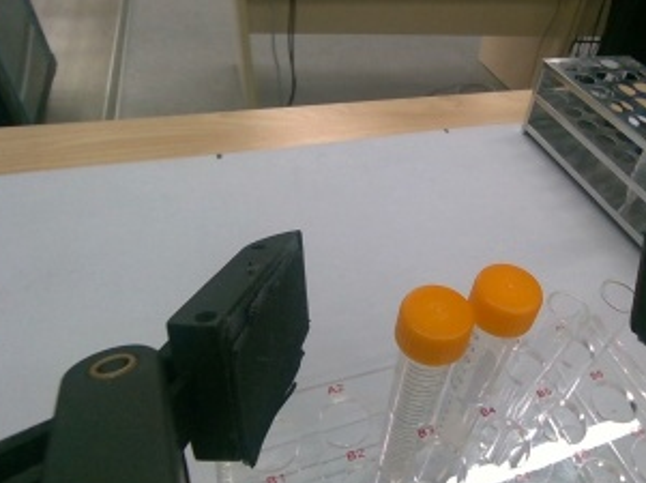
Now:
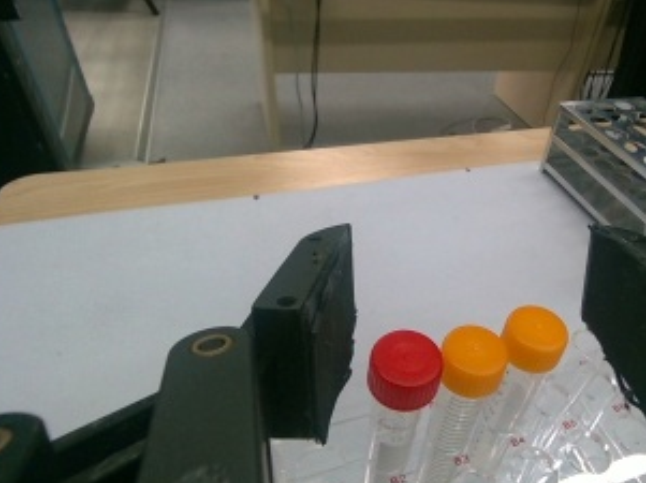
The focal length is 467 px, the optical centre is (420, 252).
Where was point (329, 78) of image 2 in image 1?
[307, 39]
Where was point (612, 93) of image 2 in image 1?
[599, 54]
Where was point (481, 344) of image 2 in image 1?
[445, 306]
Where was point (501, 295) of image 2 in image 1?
[477, 260]
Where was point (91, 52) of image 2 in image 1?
[51, 8]
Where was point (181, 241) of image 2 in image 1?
[135, 202]
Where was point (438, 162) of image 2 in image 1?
[416, 123]
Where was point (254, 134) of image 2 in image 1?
[230, 98]
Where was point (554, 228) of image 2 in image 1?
[535, 192]
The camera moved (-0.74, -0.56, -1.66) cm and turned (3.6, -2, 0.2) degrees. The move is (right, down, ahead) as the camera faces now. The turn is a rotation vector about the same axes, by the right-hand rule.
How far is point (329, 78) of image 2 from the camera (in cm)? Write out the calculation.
Same point in image 1: (307, 39)
Lens distortion: small
With the camera's turn undone = (307, 39) rotated by (-3.6, 2, -0.2) degrees = (326, 75)
Shift in x = 326 - 329 = -3 px, too small to triangulate
Depth by eye ~ 229.3 cm
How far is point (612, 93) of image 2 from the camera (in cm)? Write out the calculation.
Same point in image 1: (599, 54)
Lens distortion: small
With the camera's turn undone = (599, 54) rotated by (-3.6, 2, -0.2) degrees = (613, 85)
Shift in y = 85 - 93 = -8 px, too small to triangulate
Depth by eye ~ 149.3 cm
